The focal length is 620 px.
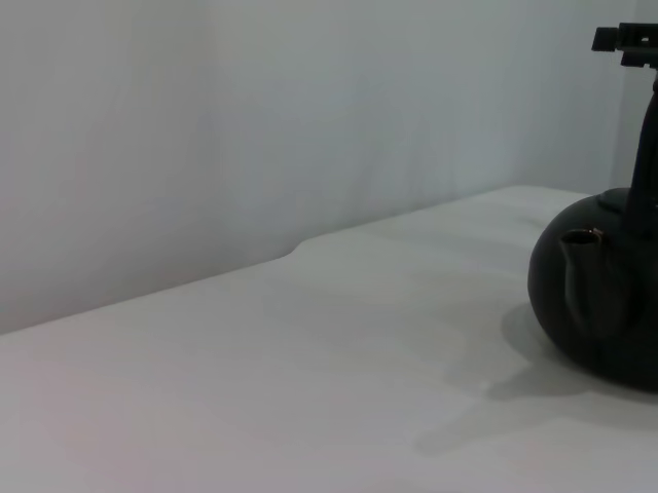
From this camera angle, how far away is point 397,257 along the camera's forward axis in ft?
1.838

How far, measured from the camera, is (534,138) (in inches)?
32.02

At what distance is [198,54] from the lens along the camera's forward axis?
0.471 metres

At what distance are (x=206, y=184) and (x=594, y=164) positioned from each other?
0.664m

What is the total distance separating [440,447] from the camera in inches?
12.33

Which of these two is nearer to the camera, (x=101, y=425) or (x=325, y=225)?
(x=101, y=425)

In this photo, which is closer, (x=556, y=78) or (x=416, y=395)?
(x=416, y=395)

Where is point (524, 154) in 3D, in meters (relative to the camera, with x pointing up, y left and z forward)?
(0.122, -0.260, 0.807)

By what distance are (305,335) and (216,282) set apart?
0.119 m

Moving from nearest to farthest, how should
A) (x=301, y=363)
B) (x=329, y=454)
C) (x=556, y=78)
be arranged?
(x=329, y=454) < (x=301, y=363) < (x=556, y=78)

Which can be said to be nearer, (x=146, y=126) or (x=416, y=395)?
(x=416, y=395)

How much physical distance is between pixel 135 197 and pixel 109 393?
0.533ft

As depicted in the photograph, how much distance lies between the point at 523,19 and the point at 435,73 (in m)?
0.160

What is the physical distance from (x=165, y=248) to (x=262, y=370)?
16.9 cm

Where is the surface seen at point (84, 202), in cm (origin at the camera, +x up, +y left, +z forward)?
(3.3, 16.7, 44.3)

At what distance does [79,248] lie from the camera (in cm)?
45.4

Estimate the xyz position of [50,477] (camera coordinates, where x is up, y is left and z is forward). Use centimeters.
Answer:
(-10.7, 12.7, 29.7)

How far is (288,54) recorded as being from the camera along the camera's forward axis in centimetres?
52.6

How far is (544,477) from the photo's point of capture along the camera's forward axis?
295mm

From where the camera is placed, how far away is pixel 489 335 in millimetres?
421

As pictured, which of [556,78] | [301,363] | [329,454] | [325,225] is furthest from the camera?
[556,78]

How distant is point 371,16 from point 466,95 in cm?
17.3

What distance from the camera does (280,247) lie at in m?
0.578
